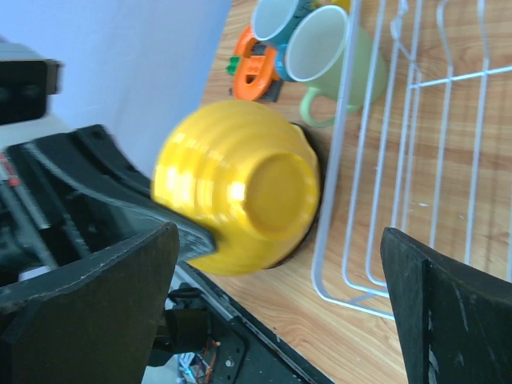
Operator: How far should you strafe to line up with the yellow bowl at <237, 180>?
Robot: 2.5 cm left
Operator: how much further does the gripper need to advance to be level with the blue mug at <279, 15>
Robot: ~35.1 cm
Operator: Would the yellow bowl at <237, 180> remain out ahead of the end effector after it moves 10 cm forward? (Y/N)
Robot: N
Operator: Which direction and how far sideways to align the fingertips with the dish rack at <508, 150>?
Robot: 19.6 cm right
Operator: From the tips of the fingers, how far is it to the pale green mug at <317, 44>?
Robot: ~29.2 cm
